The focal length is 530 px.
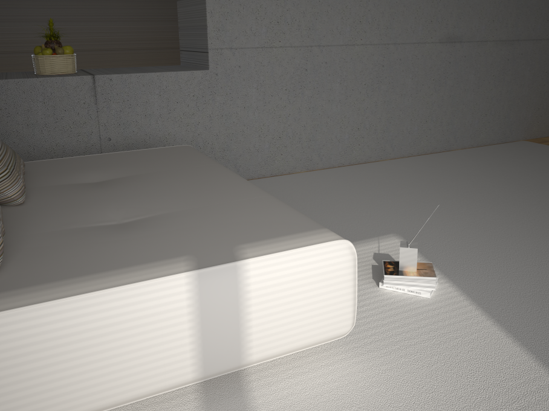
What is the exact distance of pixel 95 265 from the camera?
1.93 metres

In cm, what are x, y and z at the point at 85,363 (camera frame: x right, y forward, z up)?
(-60, 176, -50)

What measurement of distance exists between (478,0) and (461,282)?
3880 mm

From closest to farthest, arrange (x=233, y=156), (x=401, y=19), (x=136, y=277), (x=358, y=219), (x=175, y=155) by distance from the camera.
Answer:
(x=136, y=277) → (x=175, y=155) → (x=358, y=219) → (x=233, y=156) → (x=401, y=19)

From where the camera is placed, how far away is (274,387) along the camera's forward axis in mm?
2091

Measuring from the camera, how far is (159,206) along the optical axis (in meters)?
2.56

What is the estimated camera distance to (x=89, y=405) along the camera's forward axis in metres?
1.81

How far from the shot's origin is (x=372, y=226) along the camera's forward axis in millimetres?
3714

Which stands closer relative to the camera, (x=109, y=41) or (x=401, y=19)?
(x=401, y=19)

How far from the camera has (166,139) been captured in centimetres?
449

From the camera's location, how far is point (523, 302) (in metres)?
2.66

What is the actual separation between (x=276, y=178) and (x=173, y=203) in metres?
2.39

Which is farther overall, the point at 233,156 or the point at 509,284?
the point at 233,156

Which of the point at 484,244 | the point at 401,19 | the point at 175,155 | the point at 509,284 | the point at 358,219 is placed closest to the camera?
the point at 509,284

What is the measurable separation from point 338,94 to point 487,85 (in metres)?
1.97

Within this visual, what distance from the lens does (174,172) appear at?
3.15m

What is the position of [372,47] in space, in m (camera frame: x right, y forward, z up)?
(0.96, 5.11, 1.54)

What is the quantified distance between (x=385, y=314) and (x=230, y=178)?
1108 millimetres

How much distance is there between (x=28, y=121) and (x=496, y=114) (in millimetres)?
4888

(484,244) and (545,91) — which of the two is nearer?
(484,244)

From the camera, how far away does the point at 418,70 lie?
542cm

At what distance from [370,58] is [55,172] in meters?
3.21

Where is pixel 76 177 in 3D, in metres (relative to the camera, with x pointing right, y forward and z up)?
(-1.15, 3.11, 0.16)
